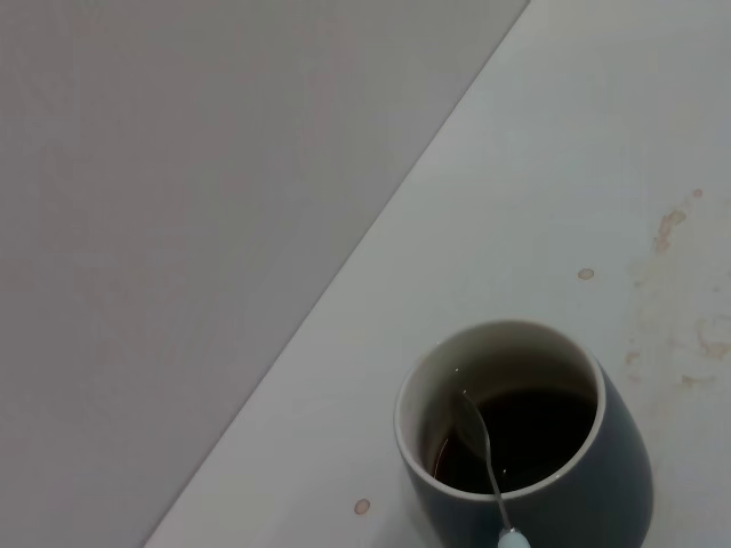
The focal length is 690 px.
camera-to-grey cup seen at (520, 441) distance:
0.32 meters.
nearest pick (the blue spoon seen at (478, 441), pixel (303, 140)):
The blue spoon seen at (478, 441).
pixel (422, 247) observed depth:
0.47 meters.
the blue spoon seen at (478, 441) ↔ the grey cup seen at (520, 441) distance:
0.02 meters.
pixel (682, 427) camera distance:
0.31 meters.
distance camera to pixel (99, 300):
0.35 meters.
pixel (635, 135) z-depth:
0.46 meters.
